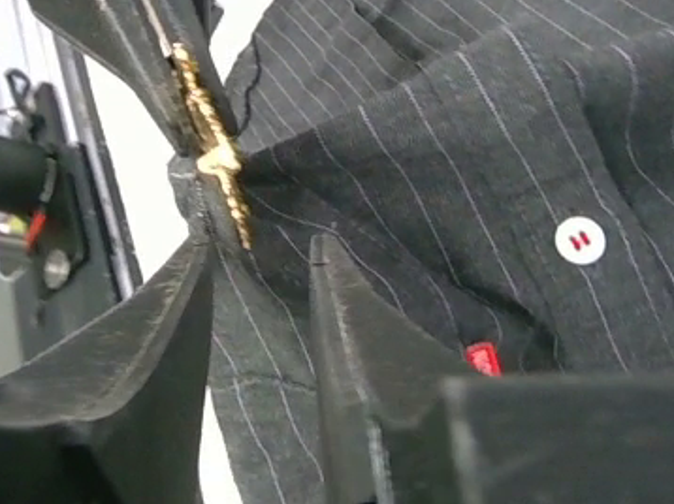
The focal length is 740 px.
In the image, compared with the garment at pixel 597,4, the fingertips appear lower.
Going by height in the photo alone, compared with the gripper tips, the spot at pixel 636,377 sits lower.
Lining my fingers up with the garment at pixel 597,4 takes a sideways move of 14.1 cm right.
